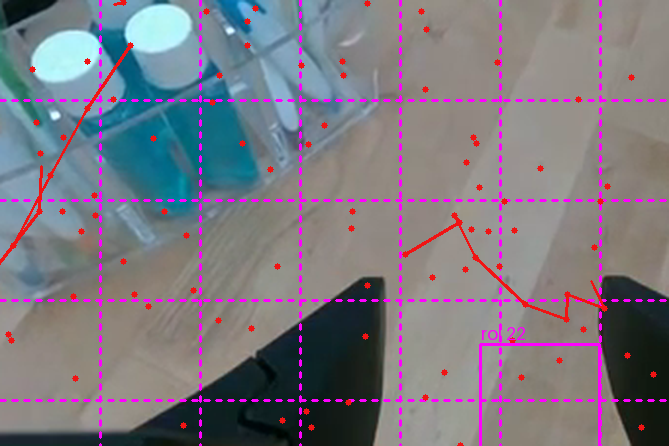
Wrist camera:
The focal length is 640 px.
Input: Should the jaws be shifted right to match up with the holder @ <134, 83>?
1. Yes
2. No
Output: 2
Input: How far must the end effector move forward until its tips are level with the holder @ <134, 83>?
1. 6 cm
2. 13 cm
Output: 2
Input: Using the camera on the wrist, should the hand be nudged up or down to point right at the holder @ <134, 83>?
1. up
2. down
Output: 1
